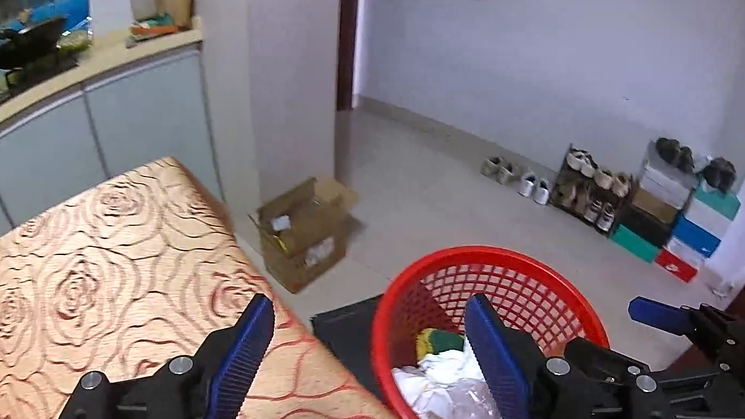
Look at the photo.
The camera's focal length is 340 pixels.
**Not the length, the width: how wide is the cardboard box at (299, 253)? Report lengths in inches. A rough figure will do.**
15 in.

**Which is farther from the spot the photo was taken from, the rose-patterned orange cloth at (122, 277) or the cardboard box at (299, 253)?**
The cardboard box.

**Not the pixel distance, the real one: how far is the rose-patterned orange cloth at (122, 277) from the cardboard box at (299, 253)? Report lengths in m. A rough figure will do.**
0.76 m.

